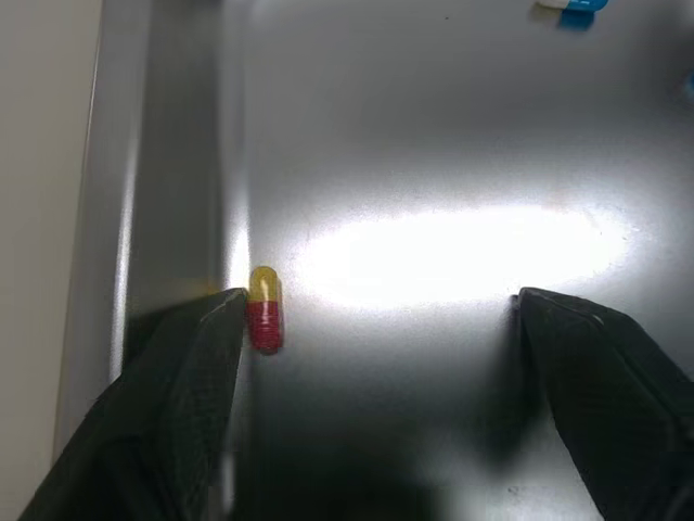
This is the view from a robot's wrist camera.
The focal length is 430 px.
With the spot at 618,368 as zero, what's the depth of the red-yellow capsule @ 265,308, in centimeters? A rough figure will do. Just the number.
3

the depth at the spot at 221,245, in centimeters? A rough figure will do. Just the number.
11

the camera and the spot at 463,390 less than 6.3 cm apart?
No.

In this picture, how far from the camera is the spot at 399,364, in centimeters? A rough figure will do. Just the number.
10

Estimate the camera's range to the spot at 359,229. [centimeters] A rough figure will do. Just the number.
11

what is distance of the spot at 480,182 to the camera
[centimeters] A rough figure will do. Just the number.
11

